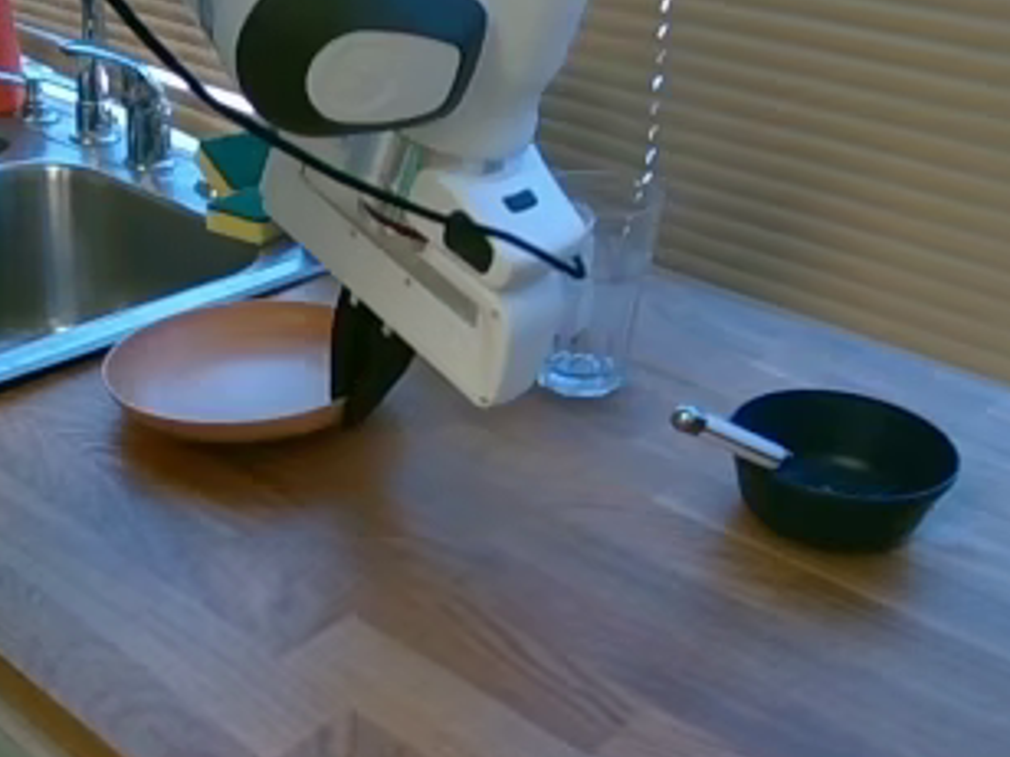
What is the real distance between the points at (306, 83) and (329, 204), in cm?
17.8
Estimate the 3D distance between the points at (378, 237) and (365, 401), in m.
0.11
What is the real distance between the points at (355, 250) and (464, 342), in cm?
8.5
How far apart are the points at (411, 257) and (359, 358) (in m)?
0.09
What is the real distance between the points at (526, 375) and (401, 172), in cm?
12.2
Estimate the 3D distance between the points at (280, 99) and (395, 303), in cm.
17.8
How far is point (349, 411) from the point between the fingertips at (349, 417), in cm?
2.0
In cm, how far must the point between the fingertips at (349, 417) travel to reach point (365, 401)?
3.4
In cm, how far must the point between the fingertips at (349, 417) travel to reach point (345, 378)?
3.6
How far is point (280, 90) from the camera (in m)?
0.53
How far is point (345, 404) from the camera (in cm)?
77.0
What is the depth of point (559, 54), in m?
0.58
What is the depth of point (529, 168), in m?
0.64
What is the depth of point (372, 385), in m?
0.74
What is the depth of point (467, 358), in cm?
66.9
